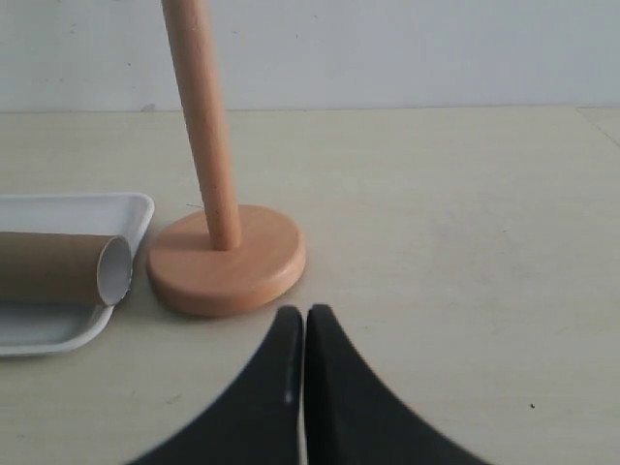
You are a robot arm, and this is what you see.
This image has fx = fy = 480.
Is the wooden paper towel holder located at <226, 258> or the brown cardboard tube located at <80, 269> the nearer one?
The brown cardboard tube
